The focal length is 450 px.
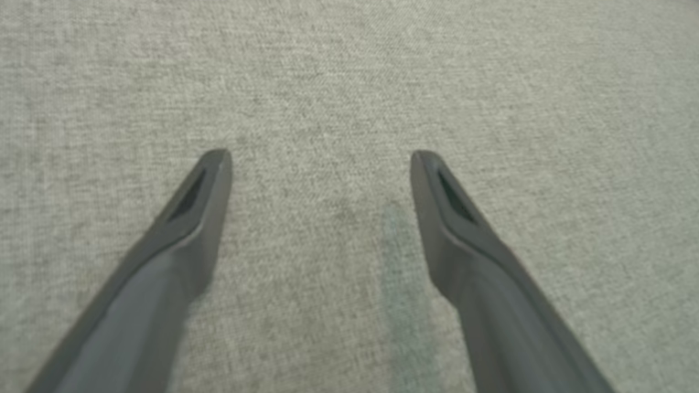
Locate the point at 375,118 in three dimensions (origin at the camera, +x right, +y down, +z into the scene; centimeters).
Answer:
(0.7, -2.2, 12.4)

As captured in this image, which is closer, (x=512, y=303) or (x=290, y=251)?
(x=512, y=303)

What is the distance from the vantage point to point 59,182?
0.272 feet

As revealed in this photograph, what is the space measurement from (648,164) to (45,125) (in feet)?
0.60

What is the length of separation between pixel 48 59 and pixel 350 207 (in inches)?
3.05

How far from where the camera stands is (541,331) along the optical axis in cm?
6.8

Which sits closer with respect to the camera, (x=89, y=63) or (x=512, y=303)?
(x=512, y=303)

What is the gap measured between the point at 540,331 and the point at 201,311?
57 mm

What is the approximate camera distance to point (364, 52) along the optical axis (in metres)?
0.13

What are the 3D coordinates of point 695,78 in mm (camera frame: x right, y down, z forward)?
(162, -56, 217)

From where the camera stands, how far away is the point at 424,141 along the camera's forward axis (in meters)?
0.13

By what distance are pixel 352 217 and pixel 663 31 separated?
221 millimetres

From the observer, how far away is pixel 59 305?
76mm

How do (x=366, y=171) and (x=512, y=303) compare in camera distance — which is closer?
(x=512, y=303)

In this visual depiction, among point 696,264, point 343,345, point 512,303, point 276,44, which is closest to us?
point 512,303

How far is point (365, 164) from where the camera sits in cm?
11.6

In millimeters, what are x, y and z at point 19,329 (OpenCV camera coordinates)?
(-55, 23, 72)

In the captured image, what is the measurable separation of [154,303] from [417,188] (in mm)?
56

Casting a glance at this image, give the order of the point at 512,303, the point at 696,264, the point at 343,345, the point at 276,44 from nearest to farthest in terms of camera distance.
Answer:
the point at 512,303, the point at 343,345, the point at 276,44, the point at 696,264

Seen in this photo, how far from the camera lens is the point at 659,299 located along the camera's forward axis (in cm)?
14.0

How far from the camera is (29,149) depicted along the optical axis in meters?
0.08

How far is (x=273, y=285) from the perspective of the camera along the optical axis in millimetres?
93
